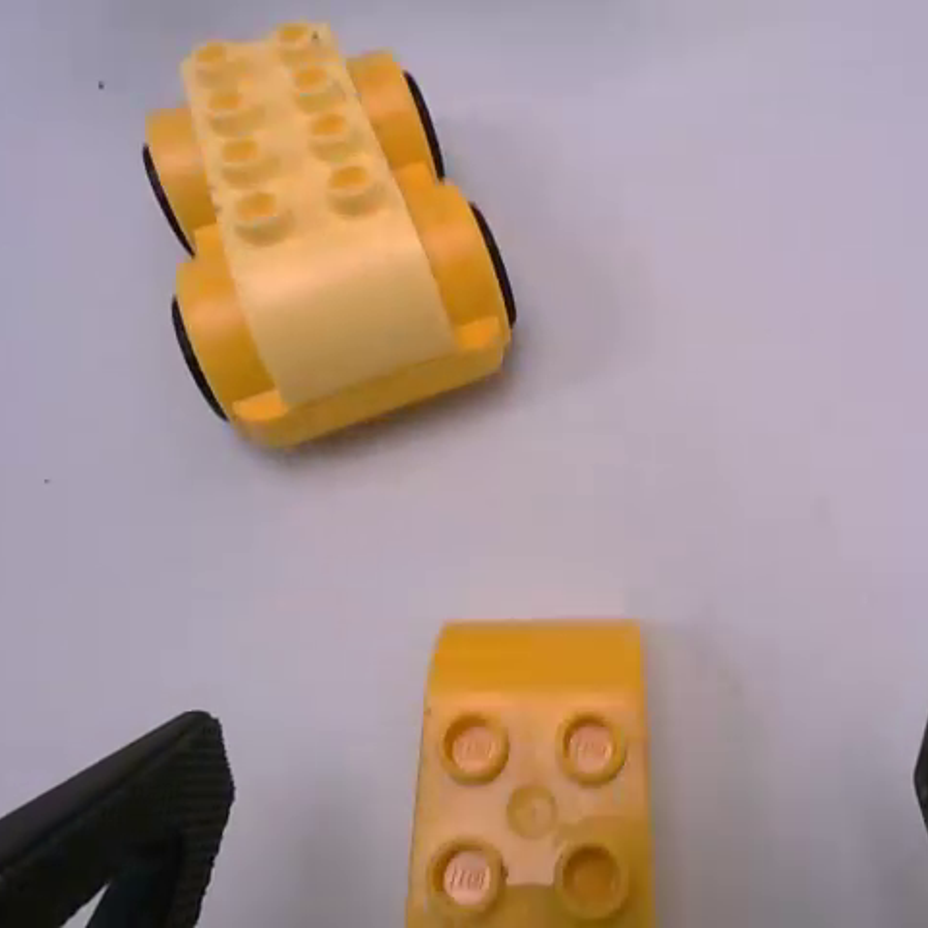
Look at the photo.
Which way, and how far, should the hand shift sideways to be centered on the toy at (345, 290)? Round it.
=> left 4 centimetres
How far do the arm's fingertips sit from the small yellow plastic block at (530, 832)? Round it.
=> 1 centimetre
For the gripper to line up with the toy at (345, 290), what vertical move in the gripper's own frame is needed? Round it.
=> up 4 centimetres
